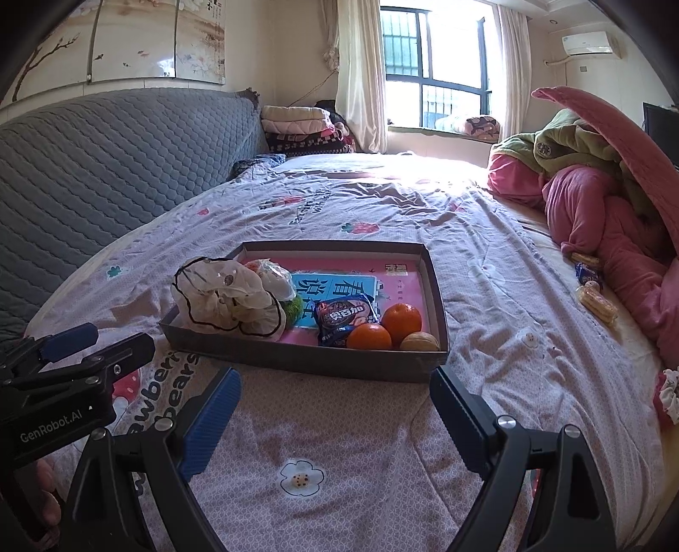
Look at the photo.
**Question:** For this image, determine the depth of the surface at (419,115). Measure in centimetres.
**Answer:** 269.1 cm

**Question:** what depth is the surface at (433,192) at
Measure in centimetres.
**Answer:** 69.1 cm

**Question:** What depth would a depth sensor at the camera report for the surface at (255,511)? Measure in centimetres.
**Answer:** 12.9 cm

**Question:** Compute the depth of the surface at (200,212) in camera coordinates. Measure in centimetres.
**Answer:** 65.0 cm

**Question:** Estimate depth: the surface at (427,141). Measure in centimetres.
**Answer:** 233.6 cm

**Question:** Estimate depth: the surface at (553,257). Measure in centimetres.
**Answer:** 41.0 cm

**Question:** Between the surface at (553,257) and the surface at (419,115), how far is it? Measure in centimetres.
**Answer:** 329.8 cm

